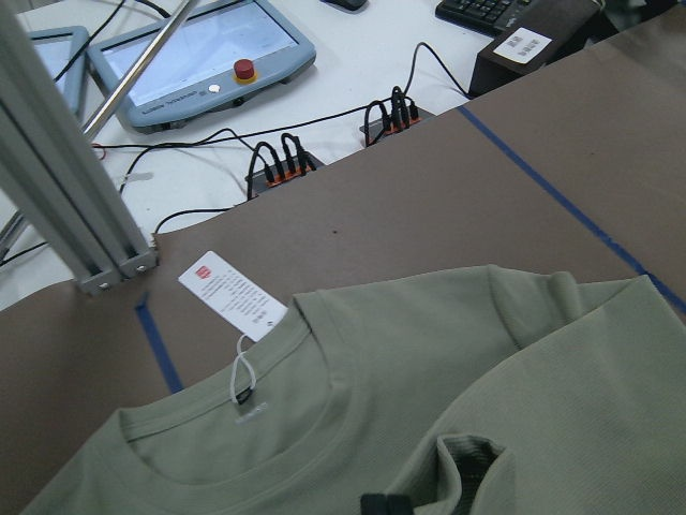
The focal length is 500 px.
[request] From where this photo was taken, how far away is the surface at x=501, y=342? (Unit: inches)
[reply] Close to 16.1 inches.
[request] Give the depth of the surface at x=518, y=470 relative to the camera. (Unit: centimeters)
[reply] Close to 33.4 centimeters.
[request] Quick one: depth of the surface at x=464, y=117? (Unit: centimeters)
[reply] 56.2 centimeters, roughly.
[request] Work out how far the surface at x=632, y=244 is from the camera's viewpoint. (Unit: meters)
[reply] Roughly 0.464 meters from the viewpoint.
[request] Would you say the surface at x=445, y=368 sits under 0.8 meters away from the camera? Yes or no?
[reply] yes
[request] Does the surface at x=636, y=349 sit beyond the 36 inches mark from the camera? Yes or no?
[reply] no
